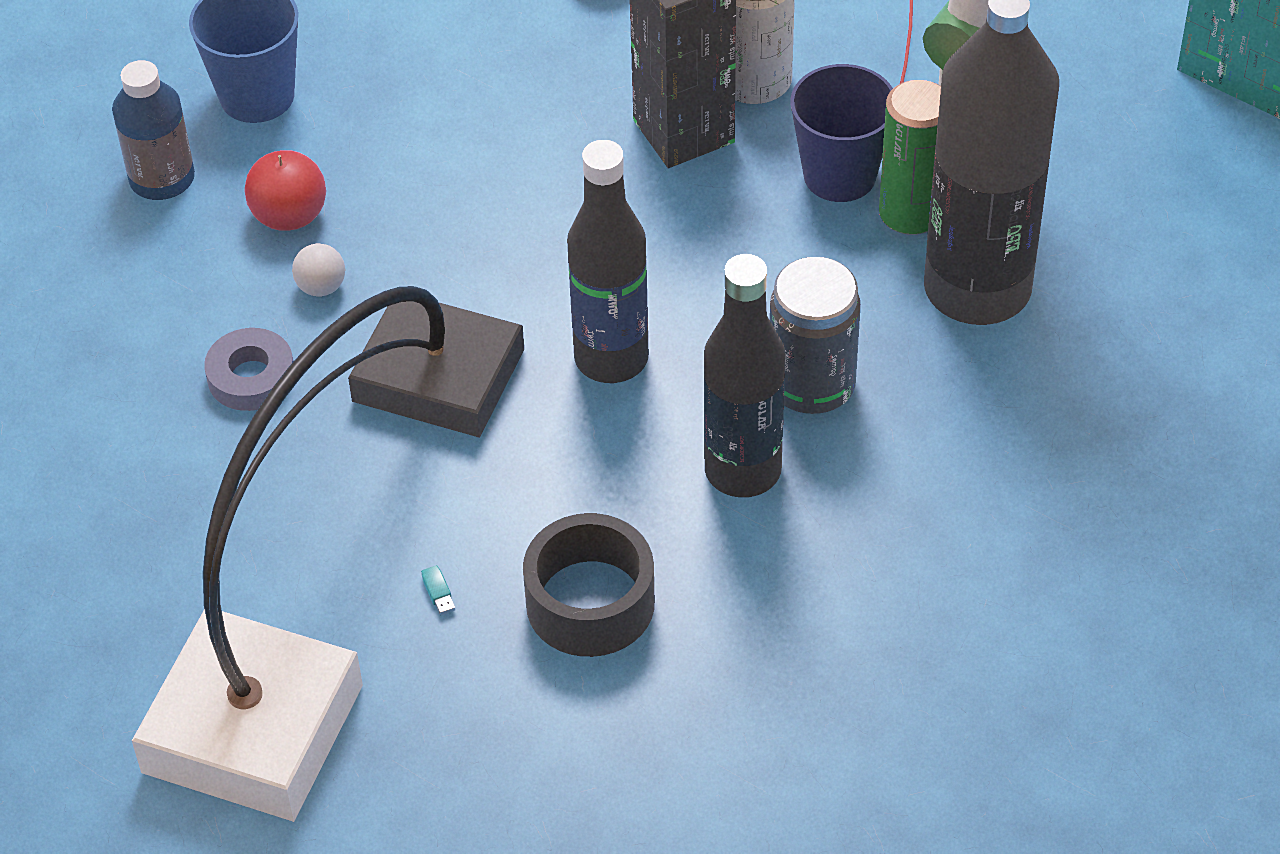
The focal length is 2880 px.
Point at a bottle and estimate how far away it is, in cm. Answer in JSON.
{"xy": [607, 273], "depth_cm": 218.2}
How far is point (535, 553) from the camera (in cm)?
212.6
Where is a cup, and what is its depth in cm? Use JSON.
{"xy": [840, 129], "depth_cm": 241.9}
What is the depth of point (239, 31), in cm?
247.5
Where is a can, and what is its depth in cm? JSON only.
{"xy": [909, 156], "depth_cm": 229.9}
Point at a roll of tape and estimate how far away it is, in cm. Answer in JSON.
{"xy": [240, 353], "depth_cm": 229.6}
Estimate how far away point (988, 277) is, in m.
2.27
